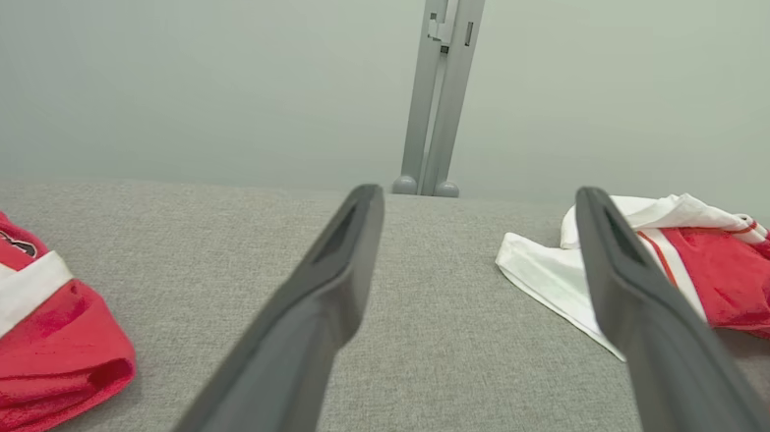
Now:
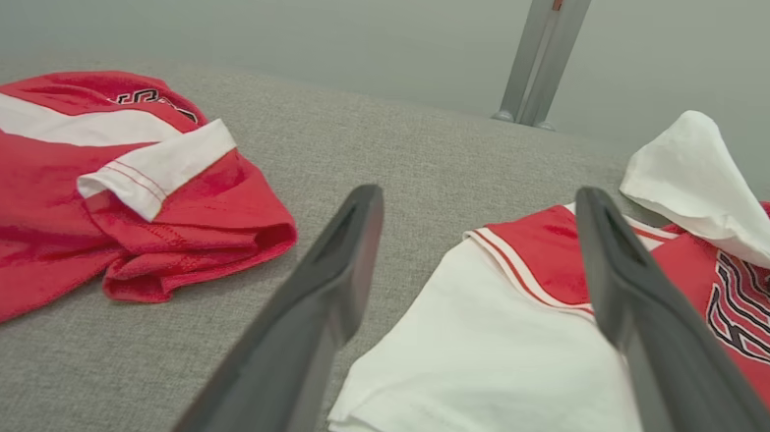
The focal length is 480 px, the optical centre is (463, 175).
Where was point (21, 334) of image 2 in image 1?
out of view
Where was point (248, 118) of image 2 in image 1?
[100, 236]
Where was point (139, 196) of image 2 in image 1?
out of view
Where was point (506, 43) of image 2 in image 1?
[396, 112]
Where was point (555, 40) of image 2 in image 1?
[442, 104]
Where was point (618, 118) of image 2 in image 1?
[514, 168]
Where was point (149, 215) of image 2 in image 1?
out of view
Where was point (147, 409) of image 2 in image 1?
out of view
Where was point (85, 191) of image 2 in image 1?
out of view
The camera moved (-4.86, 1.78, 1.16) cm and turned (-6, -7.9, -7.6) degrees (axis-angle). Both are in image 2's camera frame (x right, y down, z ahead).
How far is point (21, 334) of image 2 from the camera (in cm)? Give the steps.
Match in image 1: out of view, so can't triangulate
Depth by eye: about 18.3 cm
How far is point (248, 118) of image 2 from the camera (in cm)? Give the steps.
Match in image 1: (100, 236)
Lens distortion: too large to triangulate
Depth by eye: about 34.8 cm
